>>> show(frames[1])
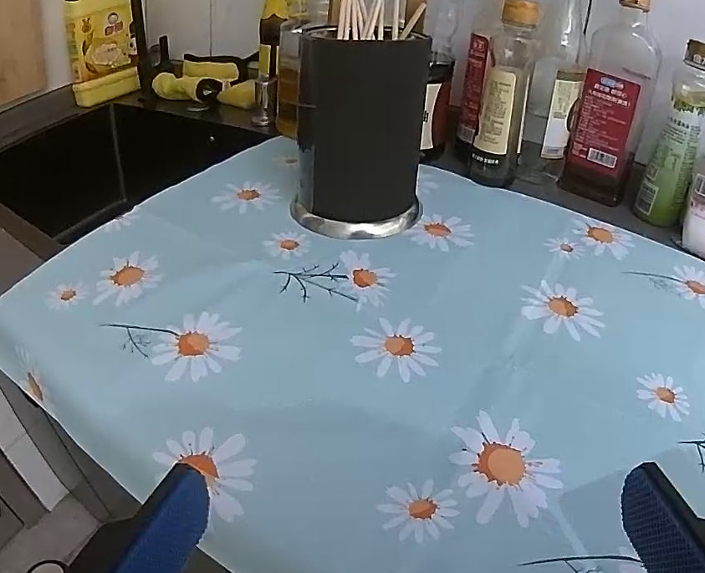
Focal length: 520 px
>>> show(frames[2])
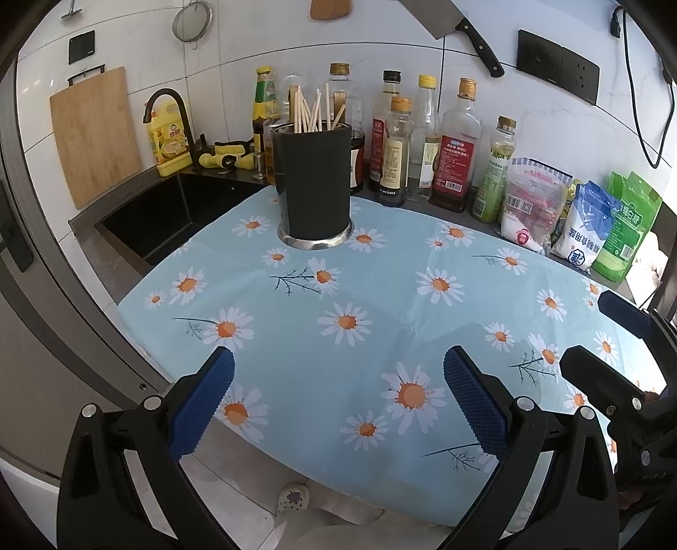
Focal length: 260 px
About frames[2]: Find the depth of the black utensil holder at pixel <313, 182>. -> The black utensil holder at pixel <313, 182> is at a depth of 309 mm.
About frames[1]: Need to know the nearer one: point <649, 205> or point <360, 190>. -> Of point <649, 205> and point <360, 190>, the one in front from the camera's view is point <360, 190>.
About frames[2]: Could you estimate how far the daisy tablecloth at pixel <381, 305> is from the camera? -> Looking through the camera, the daisy tablecloth at pixel <381, 305> is about 295 mm away.
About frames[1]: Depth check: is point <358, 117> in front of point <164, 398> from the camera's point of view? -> No
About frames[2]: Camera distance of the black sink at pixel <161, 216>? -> The distance from the camera to the black sink at pixel <161, 216> is 667 mm.
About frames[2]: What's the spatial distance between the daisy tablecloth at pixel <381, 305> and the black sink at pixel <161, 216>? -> A straight line from the daisy tablecloth at pixel <381, 305> to the black sink at pixel <161, 216> would be 741 mm long.
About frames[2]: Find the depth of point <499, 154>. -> From the lens, point <499, 154> is about 351 mm away.
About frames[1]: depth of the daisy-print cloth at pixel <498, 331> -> The camera depth at the daisy-print cloth at pixel <498, 331> is 341 mm.
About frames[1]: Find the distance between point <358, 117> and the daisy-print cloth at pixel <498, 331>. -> Going straight from point <358, 117> to the daisy-print cloth at pixel <498, 331> covers 190 mm.
